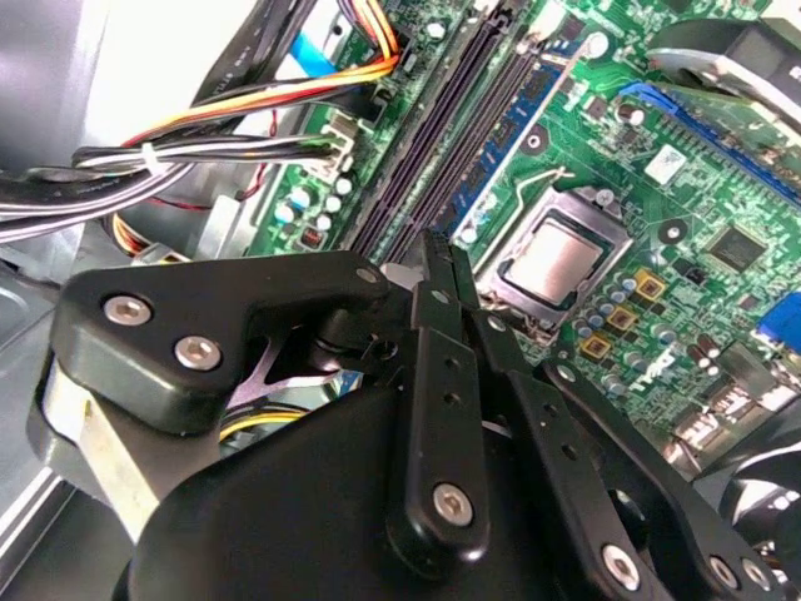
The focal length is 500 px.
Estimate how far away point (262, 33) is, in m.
0.13
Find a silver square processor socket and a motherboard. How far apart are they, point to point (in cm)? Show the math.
Silver square processor socket: pixel (557, 259), depth ≈ 21.3 cm
Motherboard: pixel (588, 143), depth ≈ 19.5 cm
Offset across the image ≈ 4.5 cm
Depth offset = 21.3 - 19.5 = 1.8 cm
Distance = √(offset across the image² + depth offset²) = √(4.5² + 1.8²) = 4.8 cm
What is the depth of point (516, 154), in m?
0.20
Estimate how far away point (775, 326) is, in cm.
22.6
